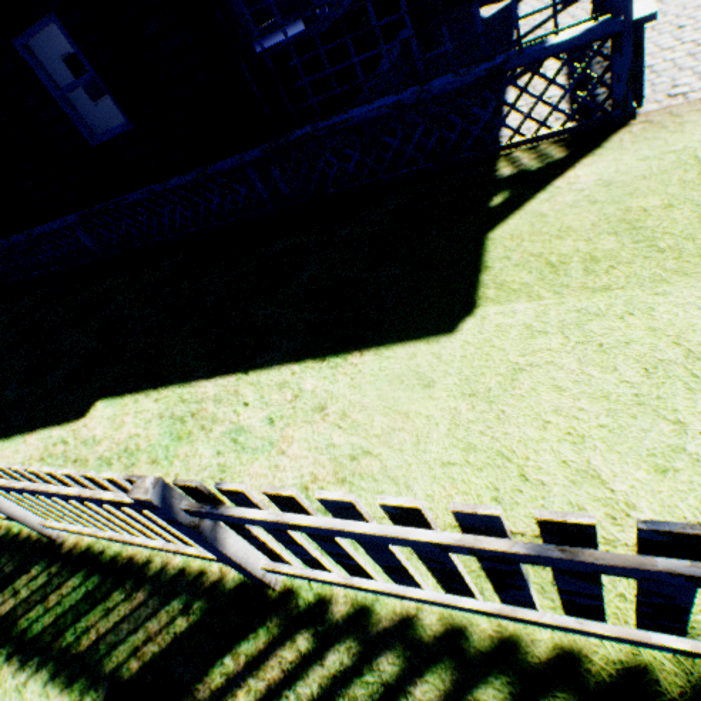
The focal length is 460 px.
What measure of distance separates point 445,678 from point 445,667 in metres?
0.05

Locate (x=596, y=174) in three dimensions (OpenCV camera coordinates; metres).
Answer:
(2.57, -1.84, 4.83)

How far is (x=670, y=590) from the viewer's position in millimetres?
1592

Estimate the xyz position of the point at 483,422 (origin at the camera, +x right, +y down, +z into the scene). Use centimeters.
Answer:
(96, 52, 330)

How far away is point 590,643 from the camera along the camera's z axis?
223 cm

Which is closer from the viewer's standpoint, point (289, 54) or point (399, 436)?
point (399, 436)

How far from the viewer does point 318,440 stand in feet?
12.5

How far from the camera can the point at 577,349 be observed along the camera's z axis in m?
3.42

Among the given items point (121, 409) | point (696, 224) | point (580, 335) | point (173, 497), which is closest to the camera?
point (173, 497)

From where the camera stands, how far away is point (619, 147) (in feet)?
16.4

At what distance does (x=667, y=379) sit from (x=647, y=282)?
97cm

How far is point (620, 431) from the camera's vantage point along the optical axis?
2878 mm

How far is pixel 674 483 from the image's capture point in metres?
2.56

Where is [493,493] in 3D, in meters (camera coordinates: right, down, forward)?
(0.91, 0.91, 2.92)

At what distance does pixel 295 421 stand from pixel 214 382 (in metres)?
1.38

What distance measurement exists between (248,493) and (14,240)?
10.8 meters

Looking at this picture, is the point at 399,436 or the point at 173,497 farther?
the point at 399,436

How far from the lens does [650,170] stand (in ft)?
14.8

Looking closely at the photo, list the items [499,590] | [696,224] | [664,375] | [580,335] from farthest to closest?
[696,224]
[580,335]
[664,375]
[499,590]

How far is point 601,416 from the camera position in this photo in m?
2.99

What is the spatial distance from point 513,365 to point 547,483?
101cm

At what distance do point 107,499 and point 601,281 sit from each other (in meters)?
3.94
